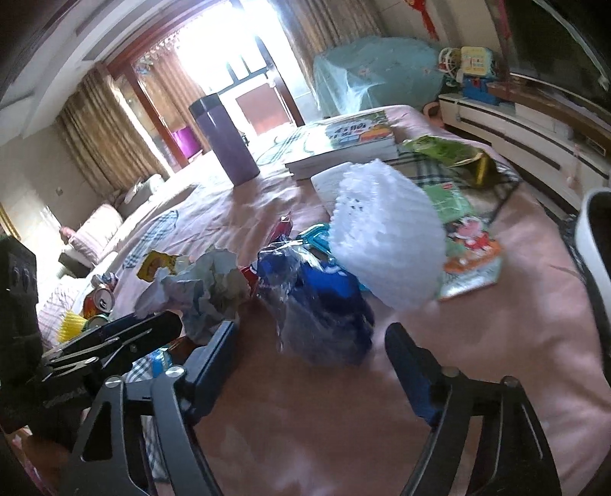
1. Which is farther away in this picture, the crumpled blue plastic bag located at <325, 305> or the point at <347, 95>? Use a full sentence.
Depth comparison of the crumpled blue plastic bag located at <325, 305> and the point at <347, 95>: the farther is the point at <347, 95>.
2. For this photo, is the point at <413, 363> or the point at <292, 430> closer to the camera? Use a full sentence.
Of the point at <413, 363> and the point at <292, 430>, the lower depth value goes to the point at <413, 363>.
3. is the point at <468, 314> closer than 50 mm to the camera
No
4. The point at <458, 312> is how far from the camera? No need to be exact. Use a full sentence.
Along the camera's viewing axis, the point at <458, 312> is 123 mm out.
